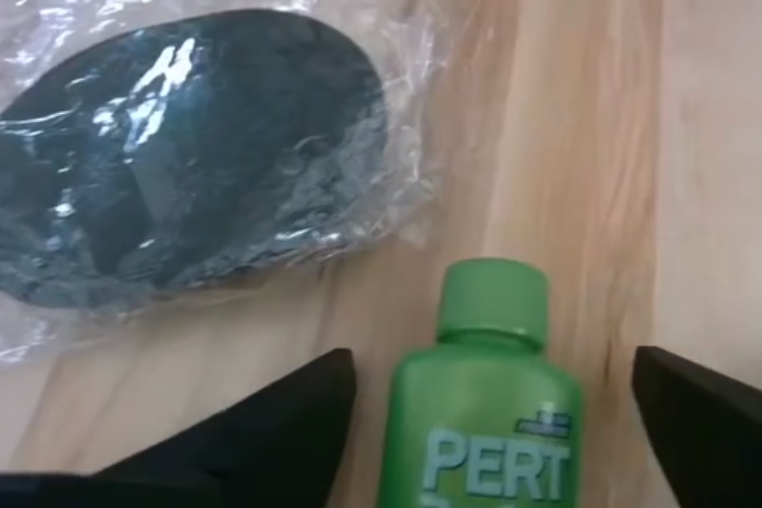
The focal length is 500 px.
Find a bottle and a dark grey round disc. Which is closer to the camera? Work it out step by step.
Bottle: pixel (483, 430), depth: about 8.1 cm
Dark grey round disc: pixel (167, 169), depth: about 11.0 cm
Comparison: 8.1 < 11.0
Answer: bottle
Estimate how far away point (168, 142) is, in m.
0.11
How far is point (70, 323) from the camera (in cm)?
10.9
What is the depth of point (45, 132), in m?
0.11
